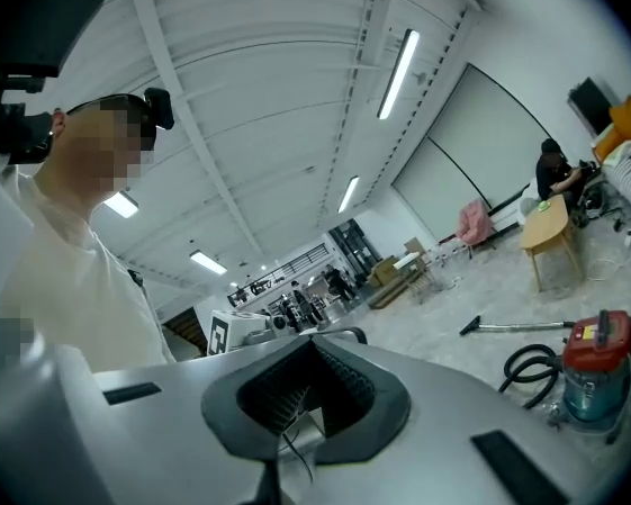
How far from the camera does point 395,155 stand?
3.717m

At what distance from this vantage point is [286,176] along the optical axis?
8.238 ft

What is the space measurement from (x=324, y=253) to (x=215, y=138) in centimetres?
452.4

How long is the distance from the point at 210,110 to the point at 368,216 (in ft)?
18.262

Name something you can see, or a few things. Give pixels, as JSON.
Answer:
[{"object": "vacuum", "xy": [597, 366]}]

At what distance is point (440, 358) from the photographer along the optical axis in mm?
1211

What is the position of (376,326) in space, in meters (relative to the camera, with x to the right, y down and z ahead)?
(1.193, 1.442, 3.084)

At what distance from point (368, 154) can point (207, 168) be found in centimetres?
302.7

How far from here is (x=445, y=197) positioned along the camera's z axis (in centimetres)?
332.7

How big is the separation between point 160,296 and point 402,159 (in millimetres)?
6445

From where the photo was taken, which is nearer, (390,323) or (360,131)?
(360,131)

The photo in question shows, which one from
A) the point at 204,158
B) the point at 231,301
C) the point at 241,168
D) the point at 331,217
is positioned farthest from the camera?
the point at 331,217

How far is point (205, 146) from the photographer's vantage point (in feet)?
4.066

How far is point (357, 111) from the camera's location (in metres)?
1.868

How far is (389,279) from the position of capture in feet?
16.675

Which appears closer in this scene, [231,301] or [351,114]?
[351,114]

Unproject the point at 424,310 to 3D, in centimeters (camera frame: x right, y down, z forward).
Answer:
(171.0, 90.3, 234.6)

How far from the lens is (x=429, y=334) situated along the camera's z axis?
5.563 feet
